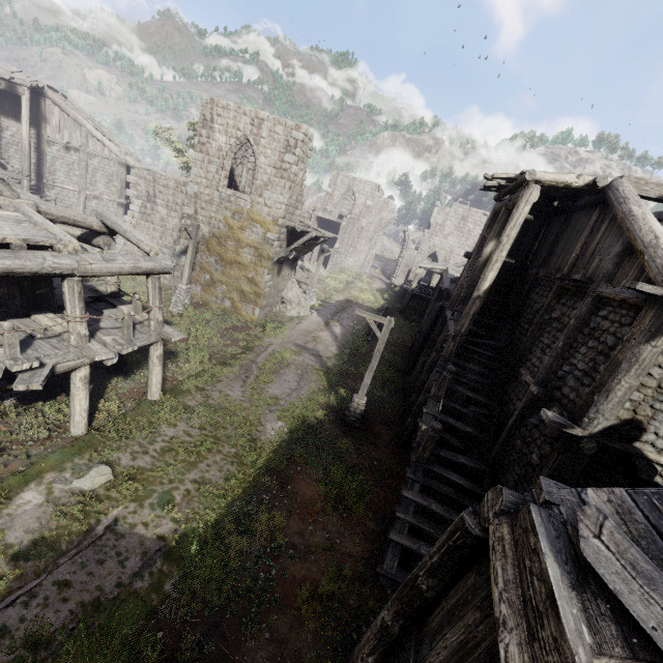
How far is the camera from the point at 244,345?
57.9 ft

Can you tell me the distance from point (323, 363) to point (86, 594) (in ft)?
43.0

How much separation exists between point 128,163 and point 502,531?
103 feet

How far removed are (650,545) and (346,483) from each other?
789cm

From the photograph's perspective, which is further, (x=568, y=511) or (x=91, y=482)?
(x=91, y=482)

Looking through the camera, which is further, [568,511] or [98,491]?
[98,491]

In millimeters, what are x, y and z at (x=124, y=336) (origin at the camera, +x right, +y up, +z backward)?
(-6200, -140, -9945)

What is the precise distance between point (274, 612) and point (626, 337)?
887 centimetres

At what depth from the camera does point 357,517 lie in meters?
9.65

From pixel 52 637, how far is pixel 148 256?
8.74m

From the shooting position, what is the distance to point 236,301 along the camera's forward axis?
20672 mm

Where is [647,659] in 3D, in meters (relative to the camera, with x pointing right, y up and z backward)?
(2.16, -2.23, -2.26)

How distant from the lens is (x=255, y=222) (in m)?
19.2

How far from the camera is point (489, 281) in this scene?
36.2 feet

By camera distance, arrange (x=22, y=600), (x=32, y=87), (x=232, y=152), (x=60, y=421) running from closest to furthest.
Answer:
(x=22, y=600) → (x=60, y=421) → (x=232, y=152) → (x=32, y=87)

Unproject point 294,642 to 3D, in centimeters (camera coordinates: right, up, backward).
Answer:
(-71, -605, -644)

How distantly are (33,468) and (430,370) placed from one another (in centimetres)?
1343

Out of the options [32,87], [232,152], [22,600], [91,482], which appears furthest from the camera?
[32,87]

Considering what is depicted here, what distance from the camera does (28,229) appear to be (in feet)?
25.5

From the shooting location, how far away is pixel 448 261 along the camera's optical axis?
1572 inches

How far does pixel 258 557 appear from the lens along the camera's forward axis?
7766 mm

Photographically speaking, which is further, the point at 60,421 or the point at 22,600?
the point at 60,421

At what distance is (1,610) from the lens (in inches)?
219
